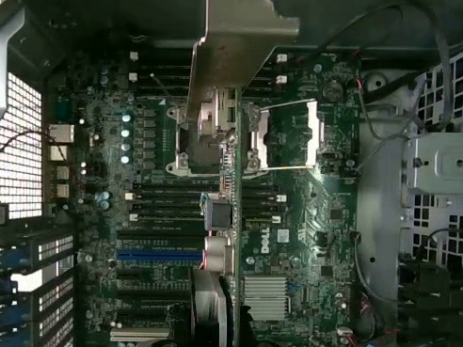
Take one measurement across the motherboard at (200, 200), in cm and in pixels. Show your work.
True span ~ 30.6 cm
Edge pixels: (52, 200), (356, 200)
Span in pixels = 356 - 52 = 304 px
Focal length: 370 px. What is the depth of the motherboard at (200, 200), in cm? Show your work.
Distance = focal length * true span / span in pixels = 370 * 30.6 / 304 = 37.2 cm
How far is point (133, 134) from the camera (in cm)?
37.6
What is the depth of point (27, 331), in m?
0.276
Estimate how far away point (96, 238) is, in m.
0.382
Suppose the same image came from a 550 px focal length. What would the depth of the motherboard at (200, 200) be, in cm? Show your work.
Distance = focal length * true span / span in pixels = 550 * 30.6 / 304 = 55.4 cm
